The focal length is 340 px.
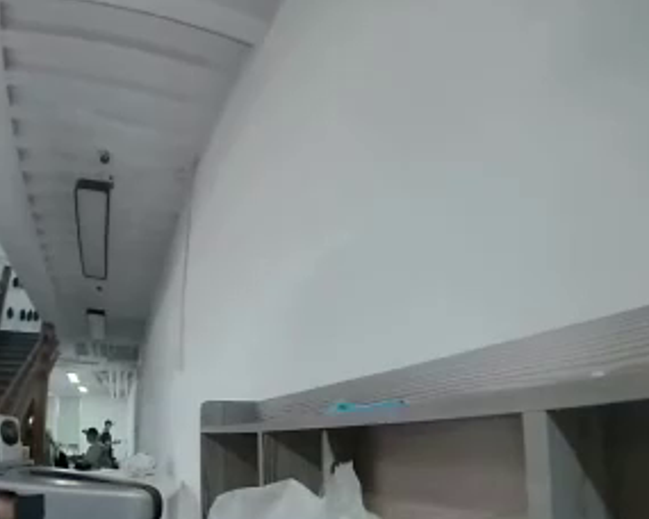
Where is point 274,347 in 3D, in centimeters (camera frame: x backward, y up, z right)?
(-67.9, -17.6, -10.2)

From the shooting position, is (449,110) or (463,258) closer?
(463,258)

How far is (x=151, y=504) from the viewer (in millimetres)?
139

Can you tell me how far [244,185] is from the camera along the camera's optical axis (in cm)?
110.9

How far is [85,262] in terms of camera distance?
7.506 ft

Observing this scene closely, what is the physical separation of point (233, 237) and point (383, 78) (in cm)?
69.9

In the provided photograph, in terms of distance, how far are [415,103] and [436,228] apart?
0.198 m

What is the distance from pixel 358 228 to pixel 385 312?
149mm

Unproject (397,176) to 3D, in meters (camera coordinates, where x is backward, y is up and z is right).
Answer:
(-0.477, 0.113, 0.097)

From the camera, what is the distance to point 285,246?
74.0cm

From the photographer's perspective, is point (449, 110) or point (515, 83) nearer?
point (515, 83)

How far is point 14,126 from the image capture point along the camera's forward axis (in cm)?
159.6

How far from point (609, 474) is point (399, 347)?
10.00 inches

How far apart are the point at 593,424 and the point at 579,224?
166mm

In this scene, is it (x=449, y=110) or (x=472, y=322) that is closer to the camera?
(x=472, y=322)

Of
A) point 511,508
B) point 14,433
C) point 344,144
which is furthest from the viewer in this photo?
point 344,144

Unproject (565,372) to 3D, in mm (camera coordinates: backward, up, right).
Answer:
(-222, -73, 184)

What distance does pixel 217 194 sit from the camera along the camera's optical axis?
1.458 metres

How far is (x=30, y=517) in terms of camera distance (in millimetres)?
104

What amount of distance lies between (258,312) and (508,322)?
60.1 centimetres

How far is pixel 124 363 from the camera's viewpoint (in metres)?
4.164

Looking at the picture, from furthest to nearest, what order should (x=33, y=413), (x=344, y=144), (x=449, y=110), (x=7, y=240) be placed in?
(x=33, y=413), (x=7, y=240), (x=344, y=144), (x=449, y=110)

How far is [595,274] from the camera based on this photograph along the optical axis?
0.779ft
